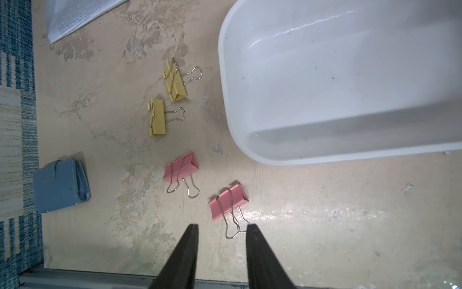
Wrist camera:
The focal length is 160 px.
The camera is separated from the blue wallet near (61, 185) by 277 mm.
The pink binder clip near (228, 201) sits 123 mm from the gripper's fingertips.
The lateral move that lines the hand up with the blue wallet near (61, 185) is 279 mm left.
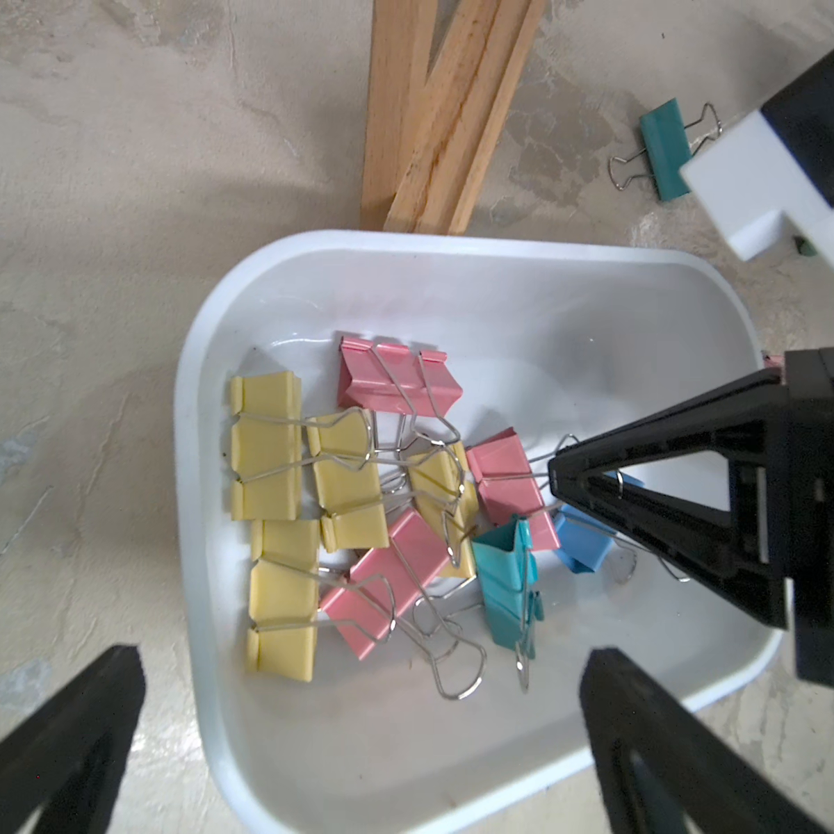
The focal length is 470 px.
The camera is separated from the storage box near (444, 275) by 168 mm.
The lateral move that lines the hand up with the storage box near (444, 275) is 27 mm right.
